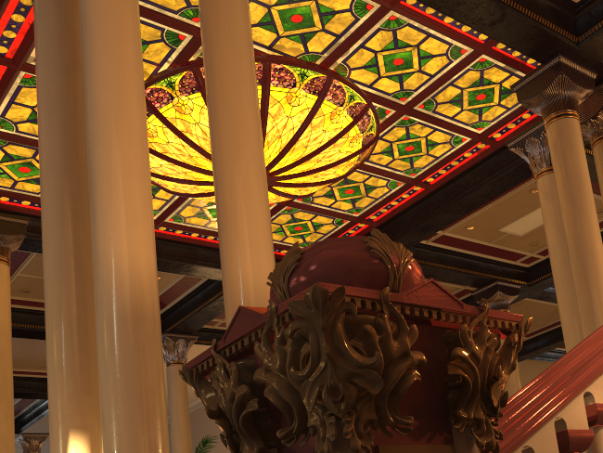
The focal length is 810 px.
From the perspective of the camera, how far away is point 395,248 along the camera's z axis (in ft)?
4.85

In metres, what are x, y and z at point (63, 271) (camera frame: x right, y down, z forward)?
(-1.51, 0.31, 5.56)

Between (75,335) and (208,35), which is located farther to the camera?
(208,35)

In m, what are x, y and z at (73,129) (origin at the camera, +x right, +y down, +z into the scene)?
(-1.51, -0.61, 6.02)

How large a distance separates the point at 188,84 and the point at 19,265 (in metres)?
5.31

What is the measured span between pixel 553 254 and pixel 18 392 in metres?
13.0

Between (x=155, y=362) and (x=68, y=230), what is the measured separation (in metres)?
1.41

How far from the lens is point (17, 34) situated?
324 inches

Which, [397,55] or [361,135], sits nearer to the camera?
[397,55]

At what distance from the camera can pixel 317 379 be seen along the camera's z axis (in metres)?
1.24

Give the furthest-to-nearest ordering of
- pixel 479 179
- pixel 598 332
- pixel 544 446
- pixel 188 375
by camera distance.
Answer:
pixel 479 179
pixel 598 332
pixel 544 446
pixel 188 375

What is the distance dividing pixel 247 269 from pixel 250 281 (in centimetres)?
8

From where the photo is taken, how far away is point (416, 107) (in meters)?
9.66

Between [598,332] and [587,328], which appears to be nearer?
[598,332]

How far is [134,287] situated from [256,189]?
118 centimetres

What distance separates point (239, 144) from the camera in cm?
570

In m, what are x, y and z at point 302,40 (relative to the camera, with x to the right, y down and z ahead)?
(0.02, -1.76, 8.50)

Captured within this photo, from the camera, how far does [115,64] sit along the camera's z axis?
538 centimetres

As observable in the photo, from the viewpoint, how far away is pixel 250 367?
4.67ft

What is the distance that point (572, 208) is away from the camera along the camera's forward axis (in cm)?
803

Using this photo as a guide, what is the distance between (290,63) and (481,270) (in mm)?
6696

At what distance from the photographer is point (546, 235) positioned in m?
9.31

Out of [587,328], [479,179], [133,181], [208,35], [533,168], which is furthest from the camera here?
[479,179]
